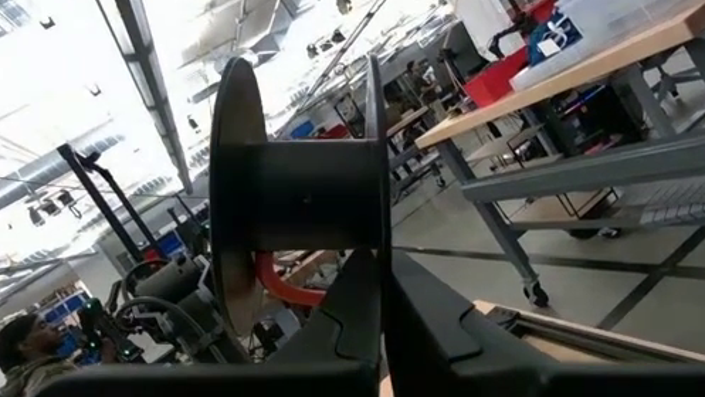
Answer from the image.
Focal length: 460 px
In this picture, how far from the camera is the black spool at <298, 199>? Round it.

12 cm

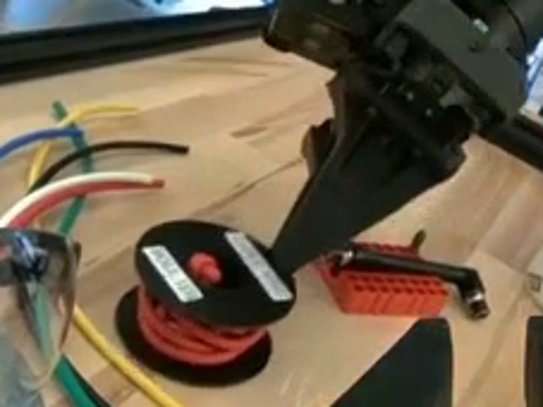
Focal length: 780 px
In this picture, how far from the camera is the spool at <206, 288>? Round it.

30 cm

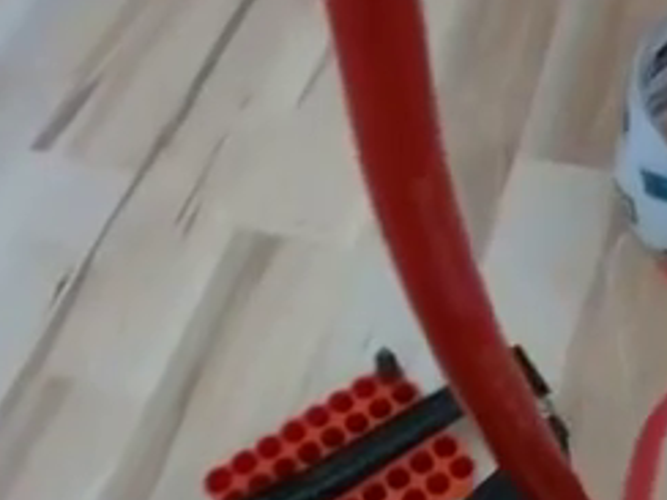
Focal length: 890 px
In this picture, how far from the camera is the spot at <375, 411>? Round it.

26 cm

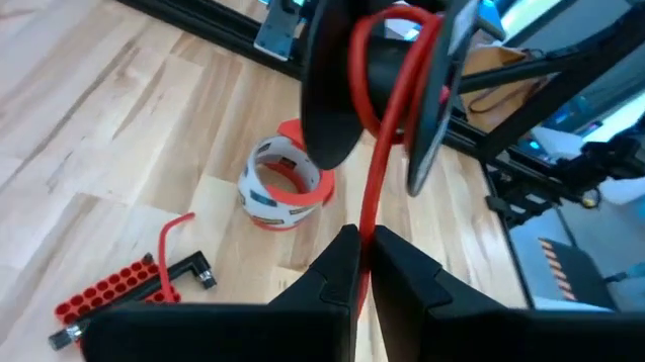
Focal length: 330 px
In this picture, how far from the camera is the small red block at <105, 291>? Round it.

23 cm

